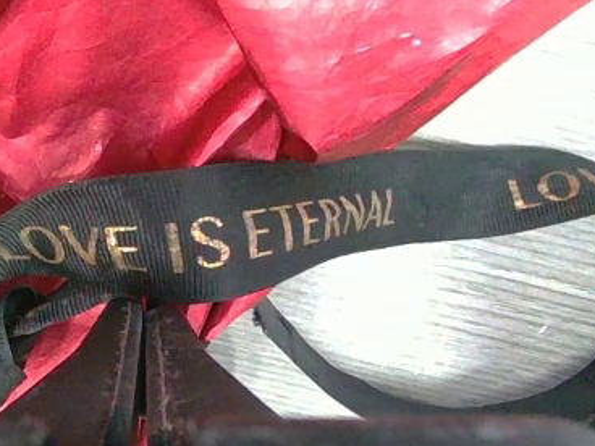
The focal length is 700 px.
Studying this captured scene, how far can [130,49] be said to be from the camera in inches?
7.12

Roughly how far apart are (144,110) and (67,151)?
0.023 m

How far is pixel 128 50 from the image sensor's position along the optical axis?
181 mm

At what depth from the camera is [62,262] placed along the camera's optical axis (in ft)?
0.435

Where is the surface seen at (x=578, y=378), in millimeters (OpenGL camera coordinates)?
(83, -47, -231)

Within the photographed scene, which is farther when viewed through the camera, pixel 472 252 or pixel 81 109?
pixel 472 252

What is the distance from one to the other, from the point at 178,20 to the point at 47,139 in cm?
4.7

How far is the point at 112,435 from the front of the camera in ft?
0.240

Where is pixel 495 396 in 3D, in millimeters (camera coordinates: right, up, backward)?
(59, -54, -231)

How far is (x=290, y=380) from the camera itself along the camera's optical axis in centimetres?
22.2

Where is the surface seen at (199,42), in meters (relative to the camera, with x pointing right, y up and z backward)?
(-0.026, 0.047, -0.180)

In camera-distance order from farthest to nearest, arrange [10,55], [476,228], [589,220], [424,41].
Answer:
1. [589,220]
2. [476,228]
3. [10,55]
4. [424,41]

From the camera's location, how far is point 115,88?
182 millimetres

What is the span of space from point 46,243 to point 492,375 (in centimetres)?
15.1

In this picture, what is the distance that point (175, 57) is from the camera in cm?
18.0

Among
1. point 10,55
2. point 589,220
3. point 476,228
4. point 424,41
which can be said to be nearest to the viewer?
point 424,41

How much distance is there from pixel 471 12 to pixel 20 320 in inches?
4.32

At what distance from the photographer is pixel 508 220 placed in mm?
200

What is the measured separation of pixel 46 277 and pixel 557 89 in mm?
151

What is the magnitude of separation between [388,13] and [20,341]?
0.101 meters

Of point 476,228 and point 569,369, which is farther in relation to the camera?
point 569,369

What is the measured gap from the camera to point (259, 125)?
176mm

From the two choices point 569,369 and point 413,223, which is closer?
point 413,223
